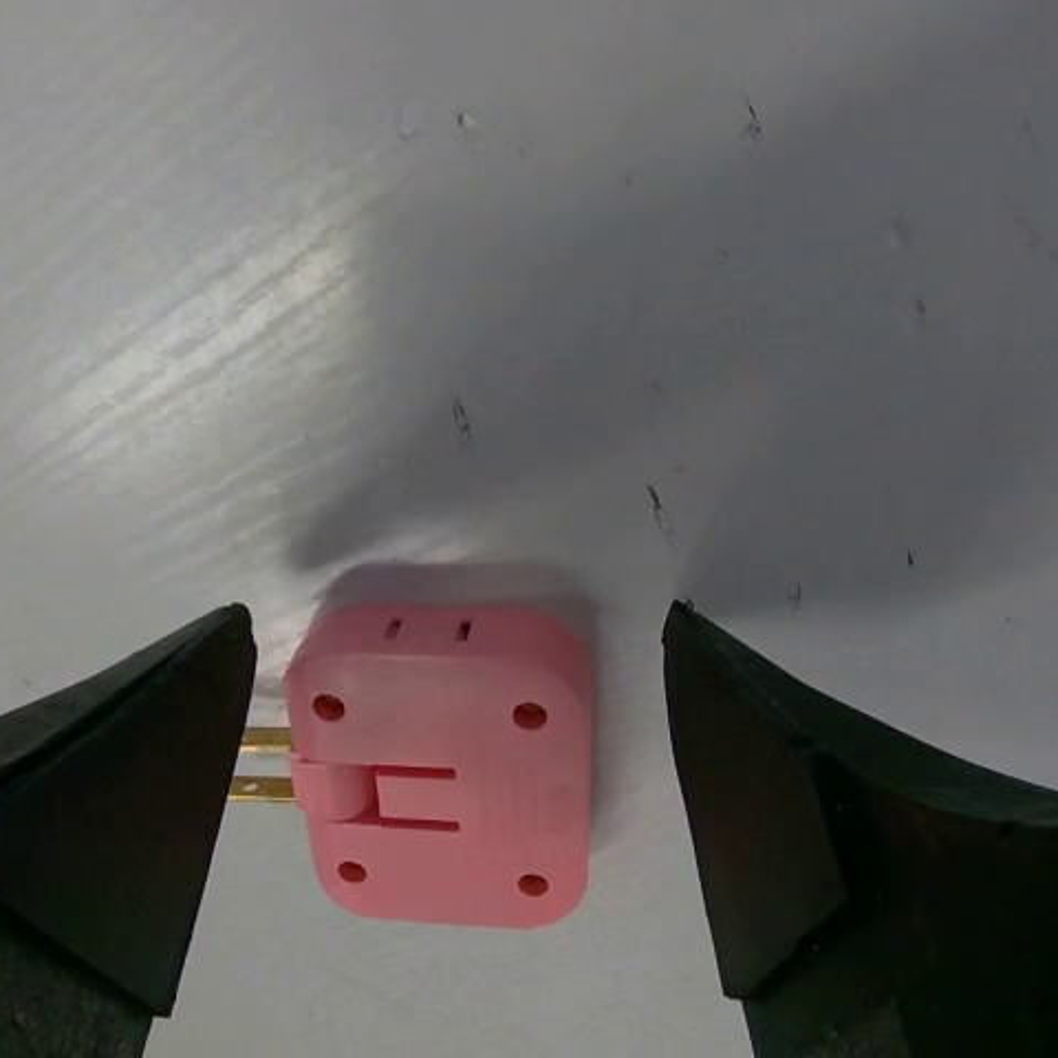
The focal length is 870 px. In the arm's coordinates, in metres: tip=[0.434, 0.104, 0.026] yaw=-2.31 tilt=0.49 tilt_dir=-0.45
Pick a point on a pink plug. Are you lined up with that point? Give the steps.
Pink plug: at (448, 761)
Where the gripper would land: (453, 630)
Offset right in the image ≈ 0.000 m
Offset up in the image ≈ -0.025 m
Image right, in the arm's axes = (cos(yaw), sin(yaw)) = (cos(-2.31), sin(-2.31)) = (-0.674, -0.739)
Image up, in the arm's axes = (-sin(yaw), cos(yaw)) = (0.739, -0.674)
Move = offset right * image right + offset up * image up = 0.000 * (-0.674, -0.739) + (-0.025) * (0.739, -0.674) = (-0.018, 0.017) m
Target = tip + move = (0.434, 0.104) + (-0.018, 0.017) = (0.416, 0.121) m
Distance to move = sqrt((-0.018)^2 + 0.017^2) = 0.025 m
Lined up (within 0.02 m)? 0.025 >= 0.02, so no
